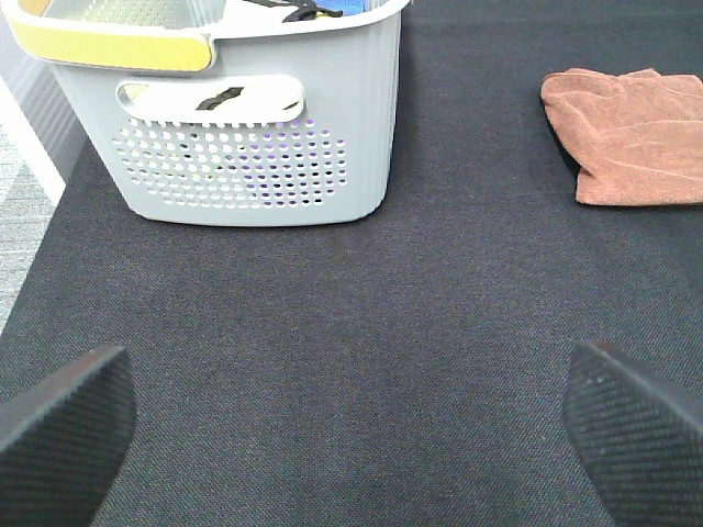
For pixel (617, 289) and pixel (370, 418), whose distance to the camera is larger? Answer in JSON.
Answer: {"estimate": "pixel (617, 289)"}
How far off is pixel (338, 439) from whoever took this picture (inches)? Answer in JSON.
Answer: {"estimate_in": 13.9}
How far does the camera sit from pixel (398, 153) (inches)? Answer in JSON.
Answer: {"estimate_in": 20.9}
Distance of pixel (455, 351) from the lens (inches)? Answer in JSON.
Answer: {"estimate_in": 15.4}
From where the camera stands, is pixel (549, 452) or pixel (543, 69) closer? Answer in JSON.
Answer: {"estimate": "pixel (549, 452)"}
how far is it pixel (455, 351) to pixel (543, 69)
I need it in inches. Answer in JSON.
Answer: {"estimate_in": 14.7}
